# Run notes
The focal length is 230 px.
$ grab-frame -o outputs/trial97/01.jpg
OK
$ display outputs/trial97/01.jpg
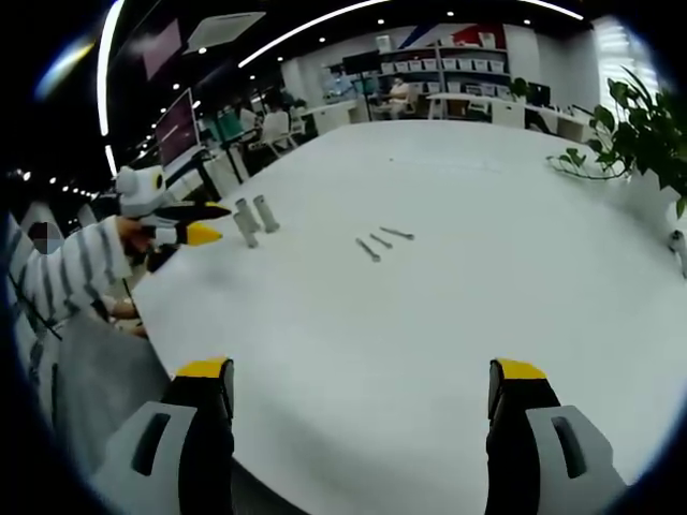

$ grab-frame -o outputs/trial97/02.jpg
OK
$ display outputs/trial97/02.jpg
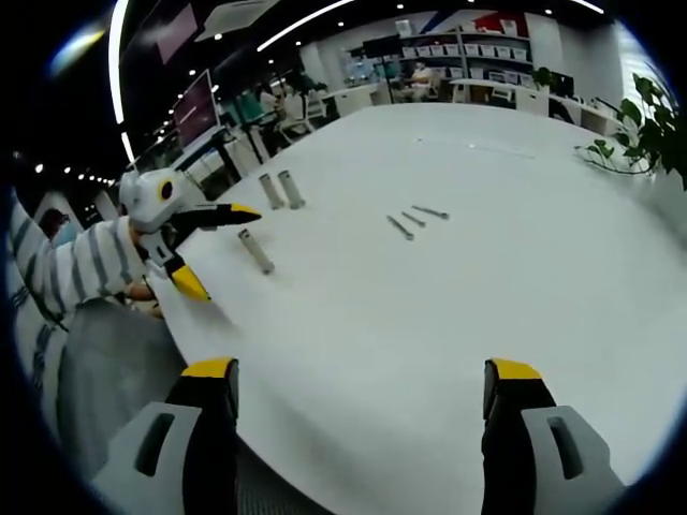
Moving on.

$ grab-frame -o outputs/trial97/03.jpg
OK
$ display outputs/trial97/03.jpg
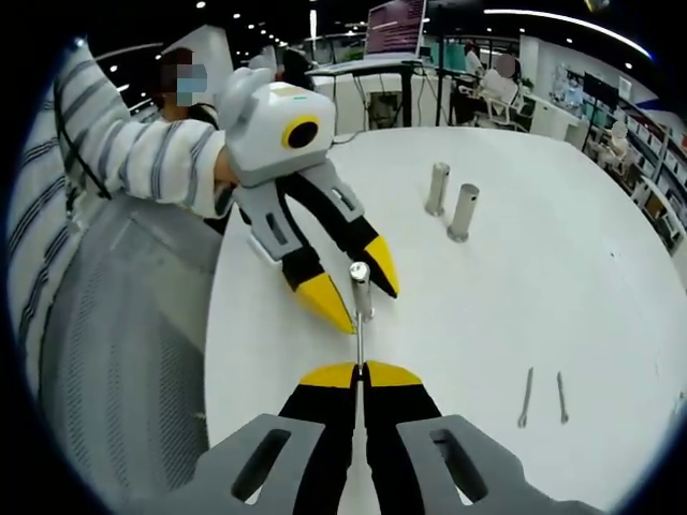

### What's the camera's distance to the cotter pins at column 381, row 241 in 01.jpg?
About 11.2 inches

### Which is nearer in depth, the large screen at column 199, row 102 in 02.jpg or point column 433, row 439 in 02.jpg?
Point column 433, row 439 in 02.jpg

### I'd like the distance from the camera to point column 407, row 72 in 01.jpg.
About 141.1 inches

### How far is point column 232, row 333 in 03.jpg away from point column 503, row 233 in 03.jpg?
About 12.6 inches

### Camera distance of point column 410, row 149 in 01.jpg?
About 21.2 inches

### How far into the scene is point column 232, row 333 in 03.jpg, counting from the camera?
About 7.4 inches

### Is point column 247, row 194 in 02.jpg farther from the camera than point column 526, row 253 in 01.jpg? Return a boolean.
True

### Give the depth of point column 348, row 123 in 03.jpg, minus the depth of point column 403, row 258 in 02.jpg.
57.8 inches

